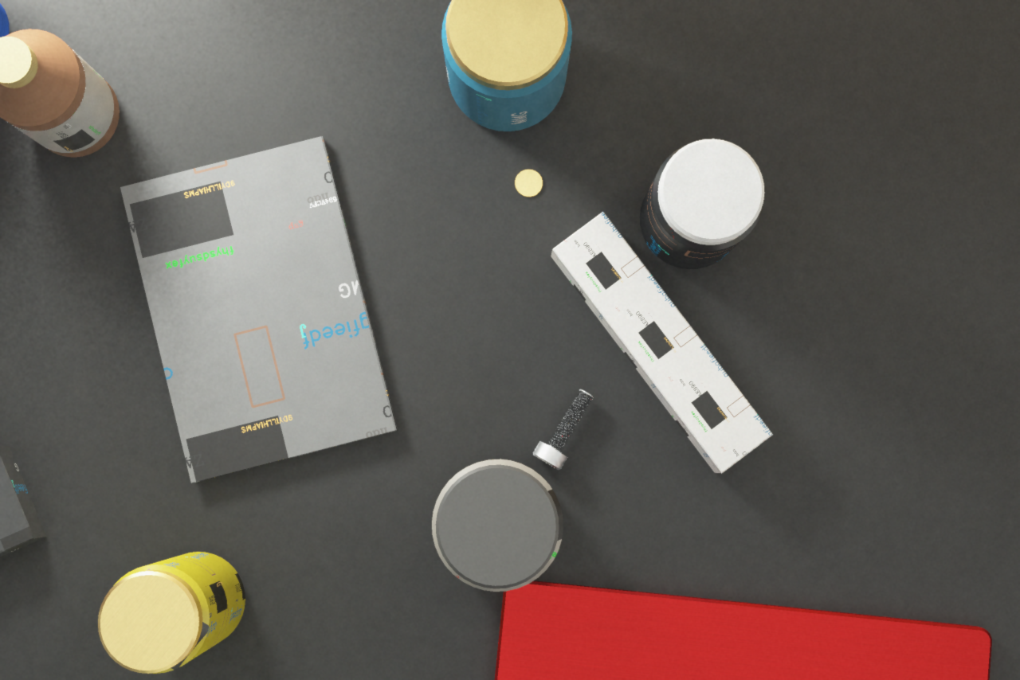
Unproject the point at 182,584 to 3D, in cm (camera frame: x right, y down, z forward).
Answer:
(-19.9, 14.9, 88.7)

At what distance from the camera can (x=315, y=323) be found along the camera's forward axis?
103.6 centimetres

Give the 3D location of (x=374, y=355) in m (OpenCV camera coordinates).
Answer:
(-0.096, 0.011, 1.034)

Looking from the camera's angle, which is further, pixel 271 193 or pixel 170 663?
pixel 271 193

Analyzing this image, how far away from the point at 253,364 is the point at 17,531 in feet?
0.650

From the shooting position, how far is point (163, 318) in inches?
40.78

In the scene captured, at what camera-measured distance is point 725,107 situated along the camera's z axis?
106.2 centimetres

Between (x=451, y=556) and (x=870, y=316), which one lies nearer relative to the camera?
(x=451, y=556)

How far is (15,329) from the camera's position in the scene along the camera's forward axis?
1048 millimetres

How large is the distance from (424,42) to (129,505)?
396mm

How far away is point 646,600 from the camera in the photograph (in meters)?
1.021

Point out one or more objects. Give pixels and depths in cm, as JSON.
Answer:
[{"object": "jar", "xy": [701, 204], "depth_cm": 93.5}, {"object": "bolt", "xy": [554, 449], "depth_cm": 101.9}]

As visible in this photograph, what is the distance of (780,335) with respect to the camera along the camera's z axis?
1.048 meters

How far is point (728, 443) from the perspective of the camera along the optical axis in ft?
3.295

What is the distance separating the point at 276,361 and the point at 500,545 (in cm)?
23.8

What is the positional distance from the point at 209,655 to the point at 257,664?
0.035m

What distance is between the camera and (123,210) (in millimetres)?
1055

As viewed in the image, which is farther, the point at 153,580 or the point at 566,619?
the point at 566,619
